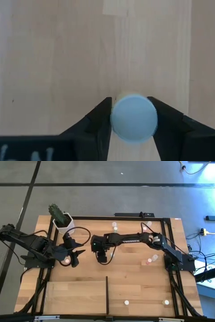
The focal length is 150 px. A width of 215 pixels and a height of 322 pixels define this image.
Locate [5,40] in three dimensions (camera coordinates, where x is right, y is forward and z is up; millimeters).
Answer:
(-106, 156, 42)

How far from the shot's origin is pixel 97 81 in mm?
149

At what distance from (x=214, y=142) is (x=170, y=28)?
0.13 meters

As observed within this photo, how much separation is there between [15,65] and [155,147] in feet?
0.54

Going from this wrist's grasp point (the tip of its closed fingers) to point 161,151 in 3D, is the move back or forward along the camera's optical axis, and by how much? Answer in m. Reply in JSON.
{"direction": "back", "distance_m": 0.025}

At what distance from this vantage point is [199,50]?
14.5cm

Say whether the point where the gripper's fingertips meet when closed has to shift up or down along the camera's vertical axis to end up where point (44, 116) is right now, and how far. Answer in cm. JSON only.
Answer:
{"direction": "down", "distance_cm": 1.9}

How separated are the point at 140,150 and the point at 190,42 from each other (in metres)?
0.12

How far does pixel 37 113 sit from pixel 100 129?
0.11 meters

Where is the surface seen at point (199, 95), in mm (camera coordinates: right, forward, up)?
(95, 143, -16)

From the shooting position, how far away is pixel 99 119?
71 mm

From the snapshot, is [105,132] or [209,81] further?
[209,81]

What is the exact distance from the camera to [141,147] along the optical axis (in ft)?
0.47

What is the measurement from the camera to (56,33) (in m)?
0.15

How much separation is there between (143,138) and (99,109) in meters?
0.03

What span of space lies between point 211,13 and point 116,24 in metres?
0.10

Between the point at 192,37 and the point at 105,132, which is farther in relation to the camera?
the point at 192,37

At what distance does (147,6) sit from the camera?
150 millimetres

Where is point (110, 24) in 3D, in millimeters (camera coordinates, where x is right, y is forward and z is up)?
(4, 151, 60)

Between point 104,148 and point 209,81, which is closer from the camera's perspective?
point 104,148

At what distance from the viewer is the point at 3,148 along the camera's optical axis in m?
0.04

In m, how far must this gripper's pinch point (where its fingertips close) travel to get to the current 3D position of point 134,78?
0.04

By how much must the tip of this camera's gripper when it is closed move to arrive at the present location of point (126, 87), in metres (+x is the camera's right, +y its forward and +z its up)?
(0.002, 0.039, 0.011)

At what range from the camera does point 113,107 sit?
8.3 centimetres

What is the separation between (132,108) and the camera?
0.266ft
